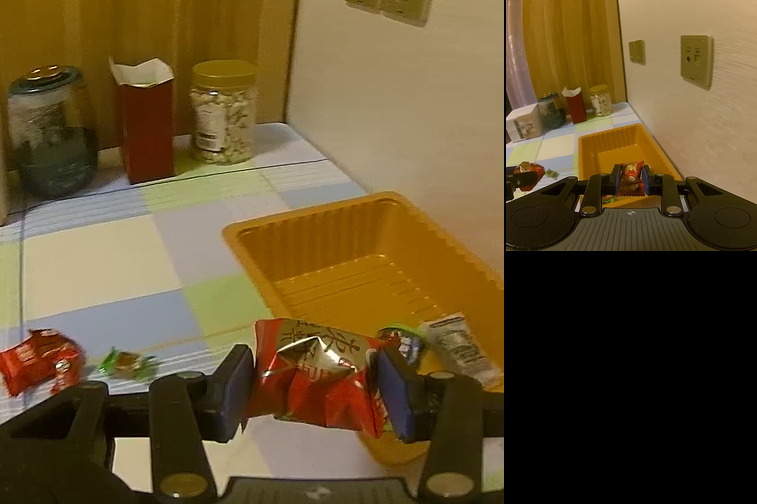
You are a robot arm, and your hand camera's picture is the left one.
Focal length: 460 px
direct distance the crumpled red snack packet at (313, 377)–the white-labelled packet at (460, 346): 0.283 m
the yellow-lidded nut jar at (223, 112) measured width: 0.089 m
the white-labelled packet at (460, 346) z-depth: 0.384 m
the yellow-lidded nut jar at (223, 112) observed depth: 0.610 m
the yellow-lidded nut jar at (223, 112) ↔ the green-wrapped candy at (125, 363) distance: 0.389 m
